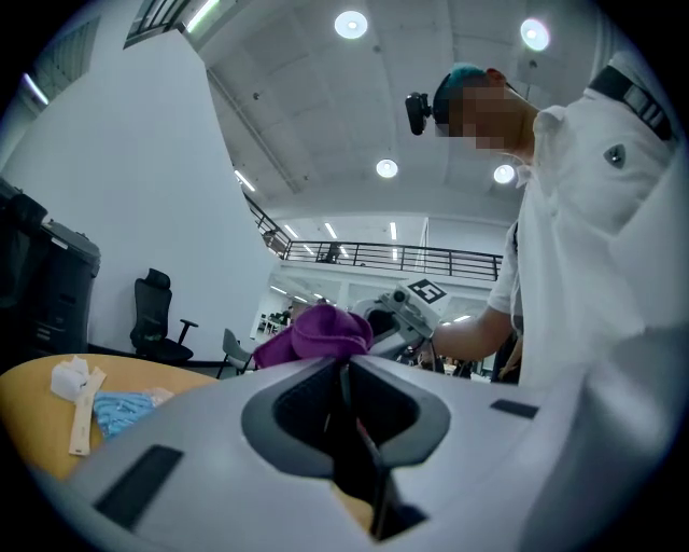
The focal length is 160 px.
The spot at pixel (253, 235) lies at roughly 251.2 cm from the camera.
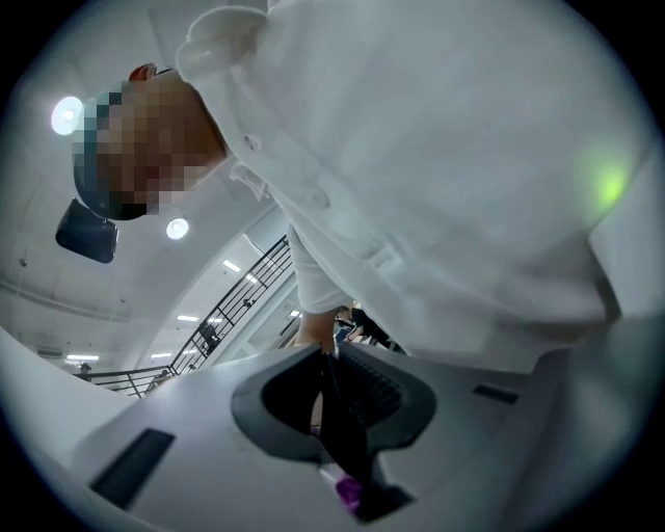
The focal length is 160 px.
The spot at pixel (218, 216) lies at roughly 423.3 cm from the camera.
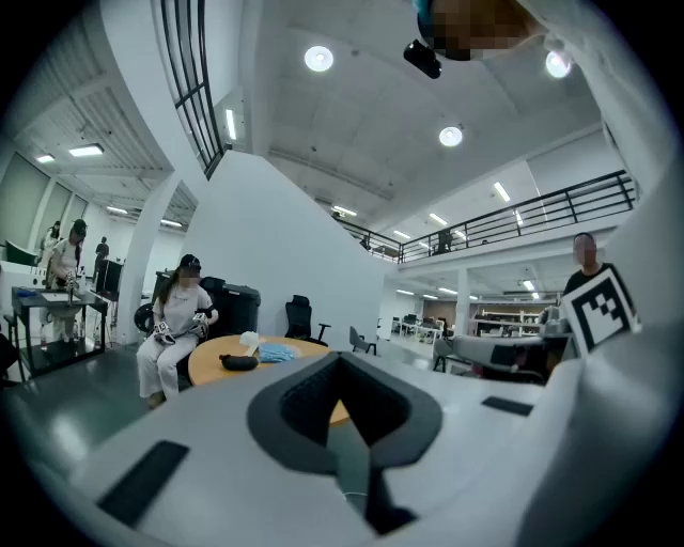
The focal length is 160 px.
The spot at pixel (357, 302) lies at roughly 321.9 cm from the camera.
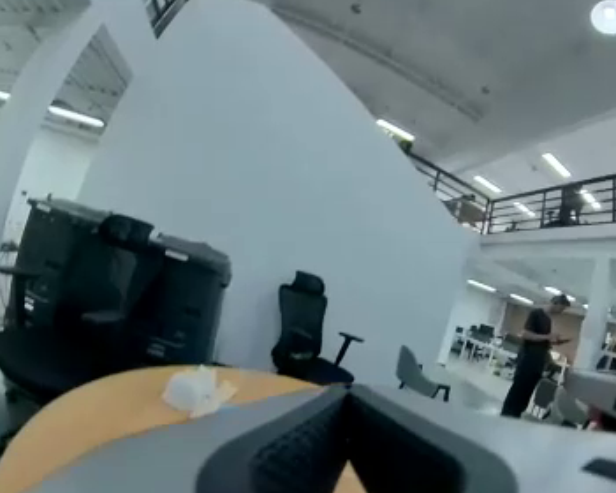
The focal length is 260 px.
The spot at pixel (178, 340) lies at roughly 145.8 cm from the camera.
